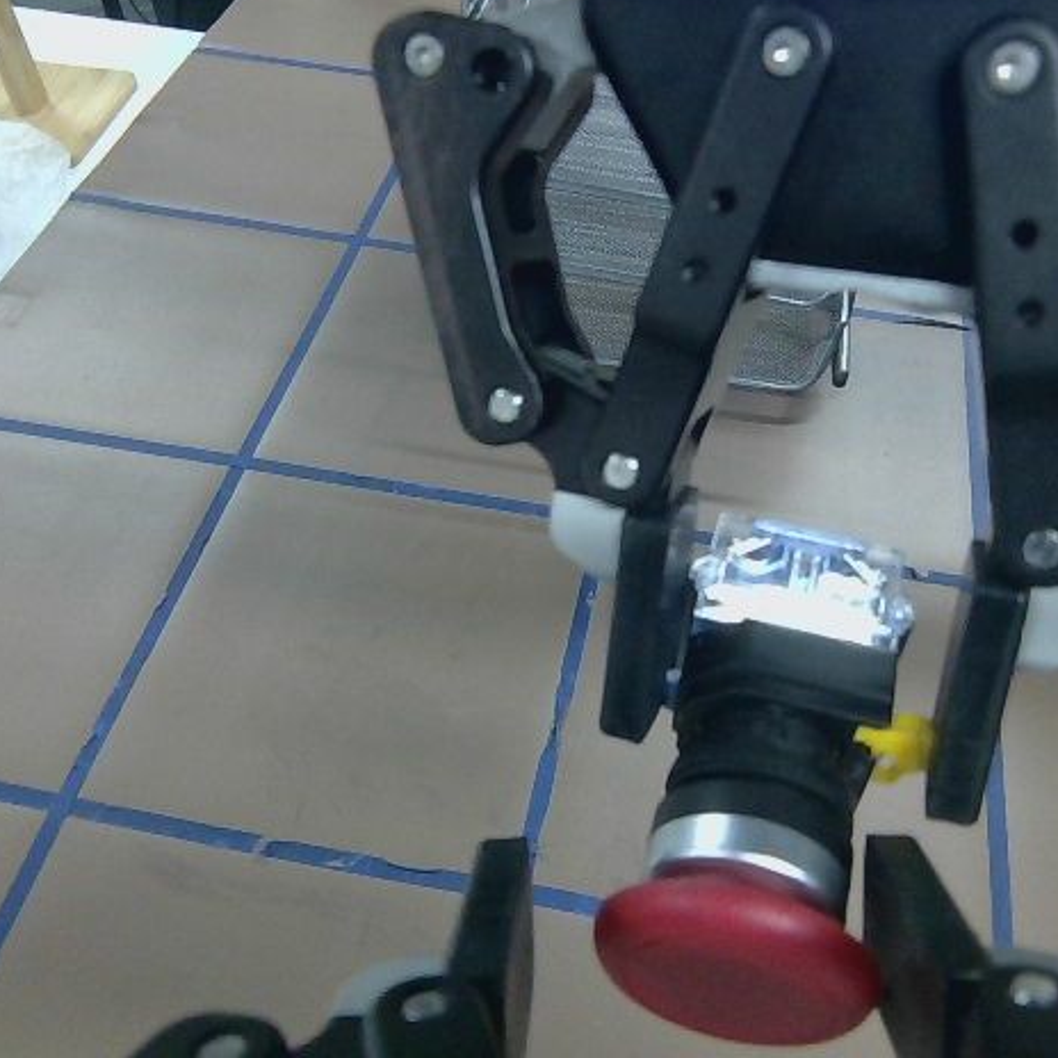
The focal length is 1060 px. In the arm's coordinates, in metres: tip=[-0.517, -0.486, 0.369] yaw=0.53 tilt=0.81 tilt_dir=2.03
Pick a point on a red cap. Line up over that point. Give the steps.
Red cap: pixel (735, 961)
Where the gripper would land: (695, 894)
Gap right in the picture ≈ 0.002 m
Gap up in the picture ≈ -0.016 m
Picture right, in the arm's axes = (cos(yaw), sin(yaw)) = (cos(0.53), sin(0.53)) = (0.863, 0.506)
Picture up, in the arm's axes = (-sin(yaw), cos(yaw)) = (-0.506, 0.863)
Move = gap right * picture right + gap up * picture up = 0.002 * (0.863, 0.506) + (-0.016) * (-0.506, 0.863) = (0.010, -0.013) m
Target = tip + move = (-0.517, -0.486) + (0.010, -0.013) = (-0.507, -0.499) m
Length of the move = sqrt(0.010^2 + (-0.013)^2) = 0.016 m
Lined up before the move (within 0.02 m)? 0.016 < 0.02, so yes
